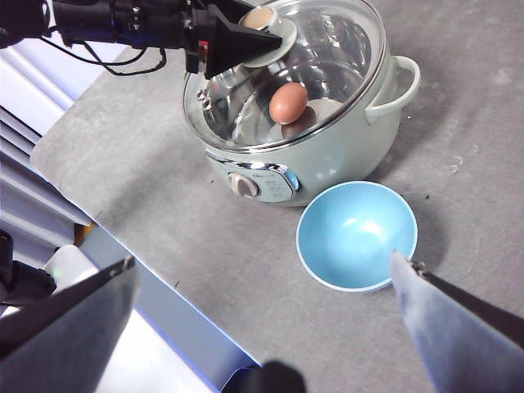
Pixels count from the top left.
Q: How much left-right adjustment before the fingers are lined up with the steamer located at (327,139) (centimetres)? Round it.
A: 6 right
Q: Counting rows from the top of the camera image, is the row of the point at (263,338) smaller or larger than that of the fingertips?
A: larger
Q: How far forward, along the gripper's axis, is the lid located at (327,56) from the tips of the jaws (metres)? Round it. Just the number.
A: 0.38
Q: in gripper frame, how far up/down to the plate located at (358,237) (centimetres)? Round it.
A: 12 down
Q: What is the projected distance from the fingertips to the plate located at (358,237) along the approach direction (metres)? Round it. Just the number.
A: 0.25
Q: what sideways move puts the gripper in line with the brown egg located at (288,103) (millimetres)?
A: 25 right
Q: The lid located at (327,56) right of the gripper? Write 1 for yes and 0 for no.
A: 1
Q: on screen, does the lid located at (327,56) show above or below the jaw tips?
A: above
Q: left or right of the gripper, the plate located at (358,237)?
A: right
